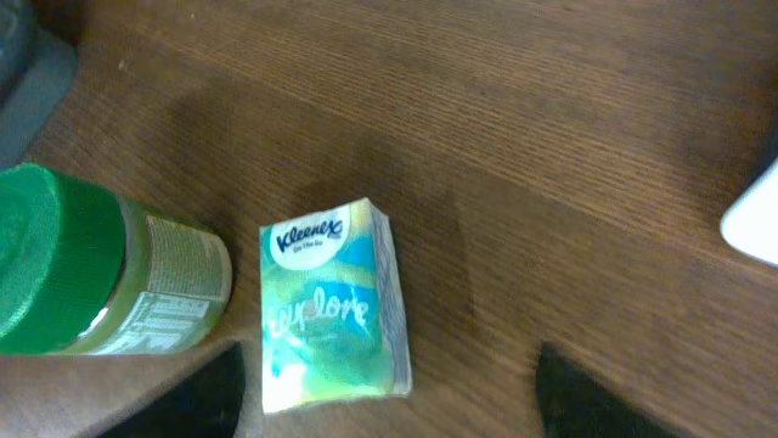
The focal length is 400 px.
Prompt: If the robot turns its camera a little to the left, does the green-lidded jar located at x=117, y=274 move toward the middle of the view?
Options: yes | no
Response: yes

Prompt: If this photo were rotated a quarter turn clockwise, which part would the green-lidded jar located at x=117, y=274 end up in, bottom or top?
Options: bottom | top
Response: top

